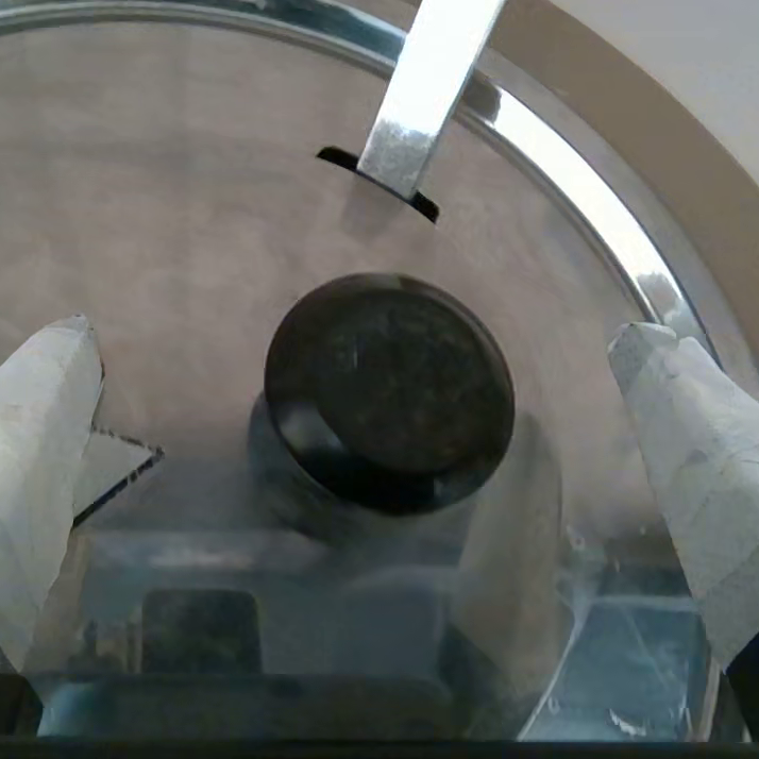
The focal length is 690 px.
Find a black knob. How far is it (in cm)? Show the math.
Location: (389, 395)
Endpoints: (321, 485), (458, 302)
Apparent span = √((458 - 321)² + (485 - 302)²) = 229 px
True span ≈ 4.2 cm
Distance = focal length · true span / apparent span = 690 · 4.2 / 229 = 12.7 cm
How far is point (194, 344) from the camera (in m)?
0.141
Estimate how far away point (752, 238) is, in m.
0.183
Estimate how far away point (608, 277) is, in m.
0.171
